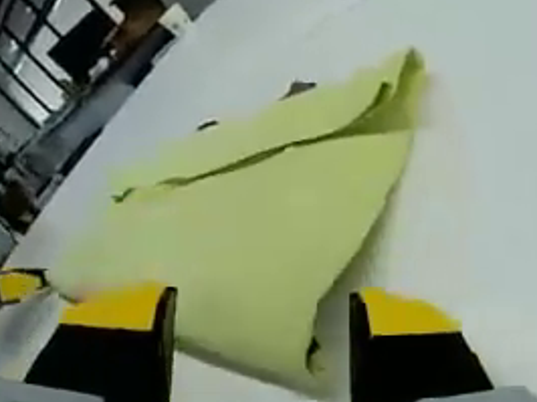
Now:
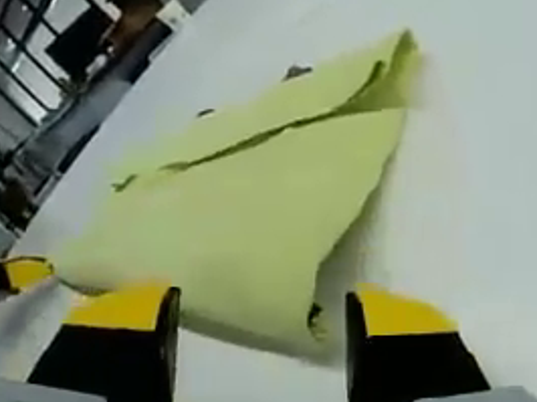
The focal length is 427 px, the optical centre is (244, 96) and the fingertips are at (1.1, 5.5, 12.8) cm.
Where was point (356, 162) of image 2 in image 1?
[358, 189]
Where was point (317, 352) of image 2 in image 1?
[316, 387]
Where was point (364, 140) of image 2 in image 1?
[367, 166]
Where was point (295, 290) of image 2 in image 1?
[294, 316]
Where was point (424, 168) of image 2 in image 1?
[431, 187]
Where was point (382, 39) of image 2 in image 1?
[387, 58]
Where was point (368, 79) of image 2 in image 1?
[373, 102]
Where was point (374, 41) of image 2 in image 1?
[379, 60]
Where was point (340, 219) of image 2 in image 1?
[341, 251]
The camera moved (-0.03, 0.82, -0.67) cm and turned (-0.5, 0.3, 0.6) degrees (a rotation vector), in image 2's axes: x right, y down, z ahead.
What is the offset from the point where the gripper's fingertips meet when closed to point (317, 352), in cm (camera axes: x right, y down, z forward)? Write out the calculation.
In image 1: (316, 387)
Lens distortion: too large to triangulate
Depth by eye ≈ 14.1 cm
Right of the camera ≈ 2.8 cm
Down from the camera ≈ 9.9 cm
Offset = (right, down, depth) - fingertips = (2.8, 9.9, 14.1) - (1.1, 5.5, 12.8) = (1.7, 4.4, 1.3) cm
Is that point where the fingertips would close? no
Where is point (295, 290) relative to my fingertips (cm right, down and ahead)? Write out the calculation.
In image 1: (294, 316)
Lens distortion: too large to triangulate
Depth by eye ≈ 15.3 cm
Right of the camera ≈ 2.0 cm
Down from the camera ≈ 7.5 cm
Offset = (right, down, depth) - fingertips = (2.0, 7.5, 15.3) - (1.1, 5.5, 12.8) = (0.9, 2.0, 2.5) cm
Is that point where the fingertips would close? no
